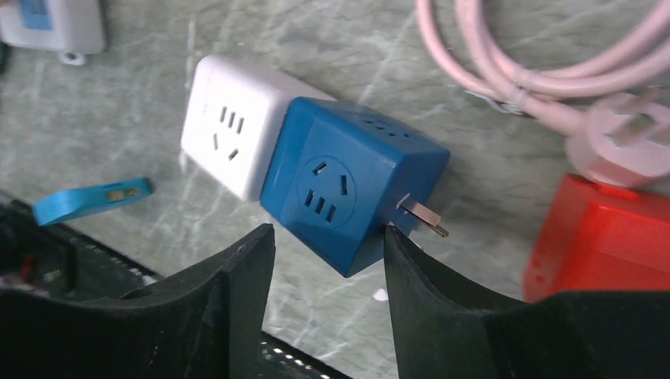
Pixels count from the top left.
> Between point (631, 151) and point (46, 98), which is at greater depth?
Point (46, 98).
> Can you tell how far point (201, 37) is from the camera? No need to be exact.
~23 centimeters.
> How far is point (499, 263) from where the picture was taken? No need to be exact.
~18 centimeters.
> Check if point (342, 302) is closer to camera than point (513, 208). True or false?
False.
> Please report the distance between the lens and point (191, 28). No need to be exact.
~23 centimeters.
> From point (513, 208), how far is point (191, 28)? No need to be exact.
~23 centimeters.
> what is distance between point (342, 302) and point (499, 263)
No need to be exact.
~10 centimeters.
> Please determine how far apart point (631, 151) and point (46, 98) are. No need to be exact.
~44 centimeters.
